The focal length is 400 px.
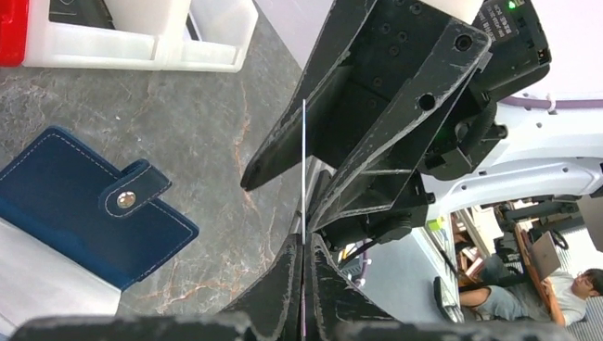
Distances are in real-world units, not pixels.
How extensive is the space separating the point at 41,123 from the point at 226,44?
225mm

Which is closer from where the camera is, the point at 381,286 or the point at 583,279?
the point at 381,286

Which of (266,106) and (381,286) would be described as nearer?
(266,106)

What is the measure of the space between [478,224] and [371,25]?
1.334 meters

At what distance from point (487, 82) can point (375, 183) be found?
124 millimetres

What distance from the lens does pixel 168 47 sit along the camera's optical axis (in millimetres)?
354

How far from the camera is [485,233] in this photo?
54.99 inches

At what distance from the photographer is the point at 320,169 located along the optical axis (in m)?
0.585

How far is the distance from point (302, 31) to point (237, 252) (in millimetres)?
436

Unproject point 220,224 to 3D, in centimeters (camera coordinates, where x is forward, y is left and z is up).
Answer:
(38.5, 7.8, -5.3)

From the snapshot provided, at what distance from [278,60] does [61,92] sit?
37.7 cm

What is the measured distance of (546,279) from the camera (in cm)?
302.8

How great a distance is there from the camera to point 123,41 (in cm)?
31.4

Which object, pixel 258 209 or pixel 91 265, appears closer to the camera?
pixel 91 265

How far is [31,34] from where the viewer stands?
250mm

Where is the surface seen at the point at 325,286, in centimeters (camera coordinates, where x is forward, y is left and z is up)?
(9.2, -0.6, -2.7)

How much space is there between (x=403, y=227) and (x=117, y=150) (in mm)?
302

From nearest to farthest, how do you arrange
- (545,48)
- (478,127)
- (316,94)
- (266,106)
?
(316,94), (545,48), (478,127), (266,106)

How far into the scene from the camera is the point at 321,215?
16.7 centimetres

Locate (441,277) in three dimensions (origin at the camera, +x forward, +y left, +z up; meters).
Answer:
(0.895, -0.319, -0.245)

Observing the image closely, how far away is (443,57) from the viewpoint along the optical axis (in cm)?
19.0

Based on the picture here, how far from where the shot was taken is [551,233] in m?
3.134

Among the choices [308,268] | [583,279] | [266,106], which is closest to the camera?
[308,268]
